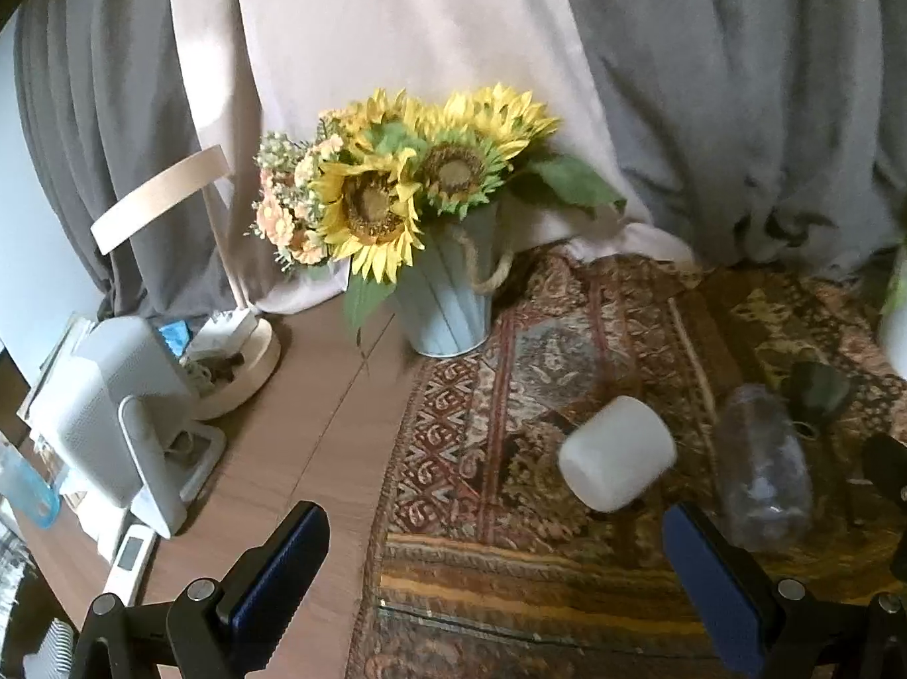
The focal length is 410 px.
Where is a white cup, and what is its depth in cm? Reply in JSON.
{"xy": [612, 457], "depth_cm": 26.0}
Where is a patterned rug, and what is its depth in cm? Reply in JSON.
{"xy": [531, 651], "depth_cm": 22.2}
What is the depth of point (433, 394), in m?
0.40
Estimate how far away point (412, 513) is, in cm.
30.8
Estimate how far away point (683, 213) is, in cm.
46.1
